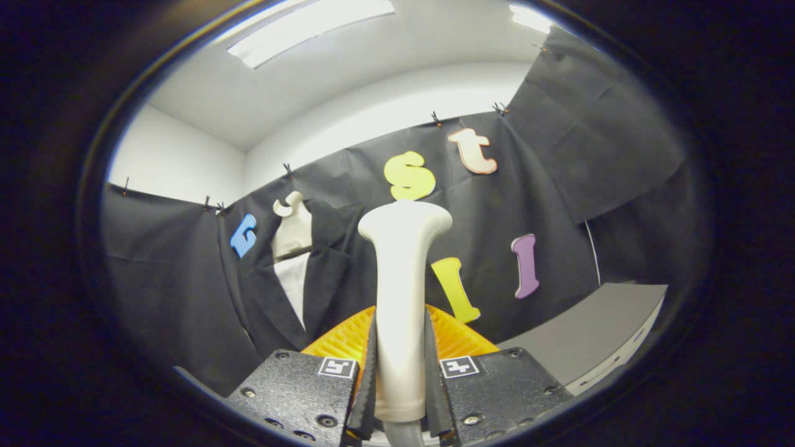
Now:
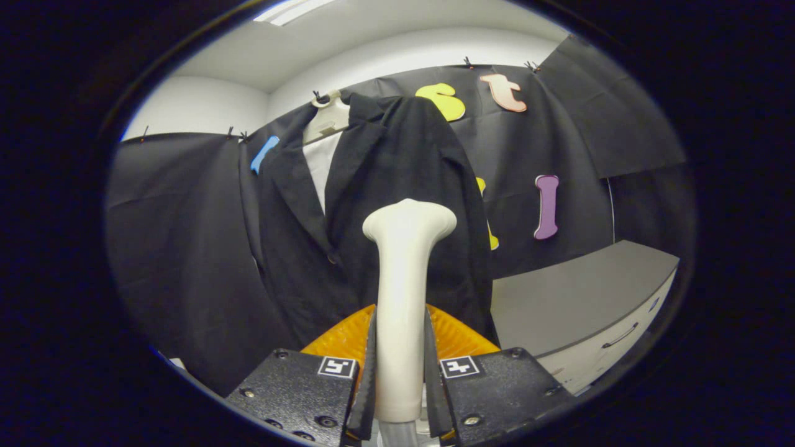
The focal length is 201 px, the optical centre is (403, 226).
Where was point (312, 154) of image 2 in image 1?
[284, 275]
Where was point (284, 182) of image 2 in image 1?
[264, 302]
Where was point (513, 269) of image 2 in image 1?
[500, 331]
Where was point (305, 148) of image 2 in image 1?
[276, 267]
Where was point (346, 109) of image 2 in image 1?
[309, 224]
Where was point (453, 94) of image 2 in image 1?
[422, 164]
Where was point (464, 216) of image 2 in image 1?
hidden
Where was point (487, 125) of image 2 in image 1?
[459, 195]
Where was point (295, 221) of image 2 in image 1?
[282, 337]
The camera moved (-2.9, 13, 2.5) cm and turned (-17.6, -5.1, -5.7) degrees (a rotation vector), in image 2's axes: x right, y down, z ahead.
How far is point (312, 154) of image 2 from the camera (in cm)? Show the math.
In image 1: (284, 275)
Lens distortion: too large to triangulate
Depth by eye ≈ 30.7 cm
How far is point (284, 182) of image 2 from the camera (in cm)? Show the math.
In image 1: (264, 302)
Lens distortion: too large to triangulate
Depth by eye ≈ 30.1 cm
